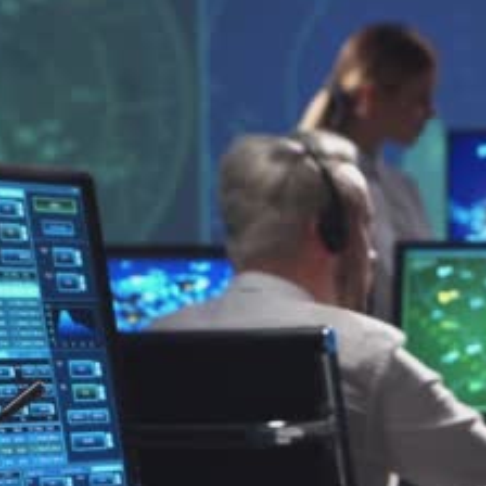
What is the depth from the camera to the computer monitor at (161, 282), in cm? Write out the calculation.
Edges: (108, 274), (231, 274)
Physical size across the view ≈ 25.0 cm
Size in pixels = 231 - 108 = 123 px
Focal length ≈ 1720 px
Depth = focal length × physical size / size in pixels = 1720 × 25.0 / 123 = 349.6 cm
